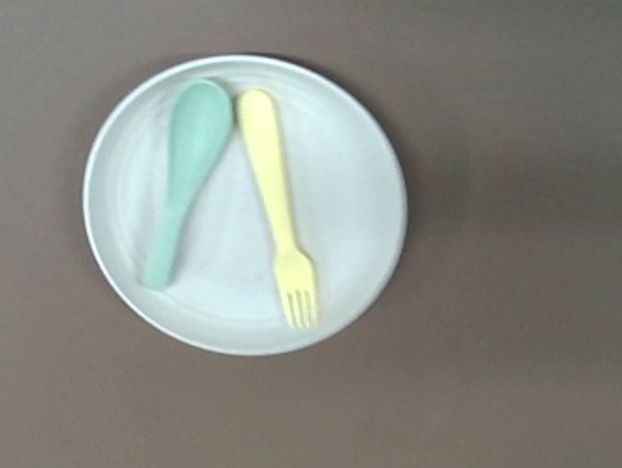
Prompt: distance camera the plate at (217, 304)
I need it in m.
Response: 0.512 m

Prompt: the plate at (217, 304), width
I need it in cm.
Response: 20.1 cm

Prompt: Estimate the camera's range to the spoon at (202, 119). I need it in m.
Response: 0.428 m

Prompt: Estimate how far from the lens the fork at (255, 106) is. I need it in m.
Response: 0.431 m

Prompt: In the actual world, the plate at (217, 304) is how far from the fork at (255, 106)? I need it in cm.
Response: 14.3 cm

